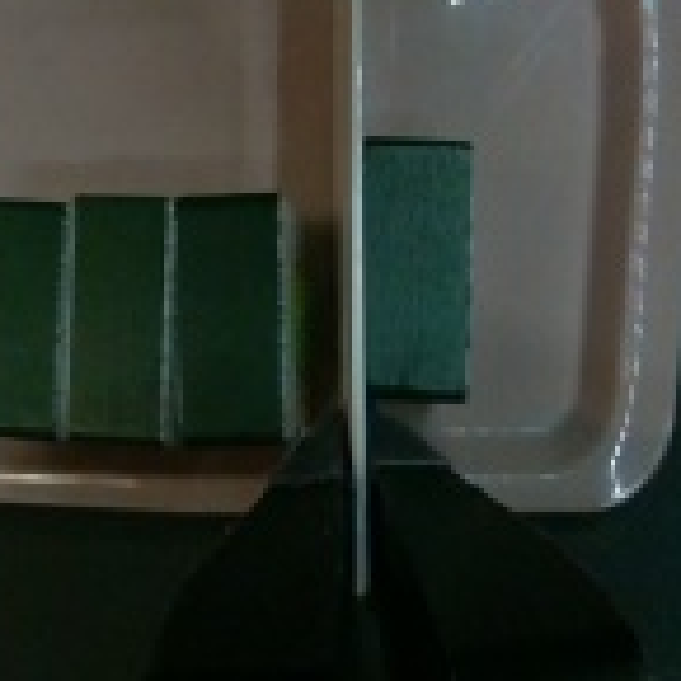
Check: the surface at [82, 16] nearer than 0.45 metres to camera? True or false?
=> true
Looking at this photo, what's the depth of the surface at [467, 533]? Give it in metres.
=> 0.097
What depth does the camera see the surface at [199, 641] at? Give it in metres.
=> 0.075
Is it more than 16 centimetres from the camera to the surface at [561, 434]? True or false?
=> true
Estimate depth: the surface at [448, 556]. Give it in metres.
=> 0.092
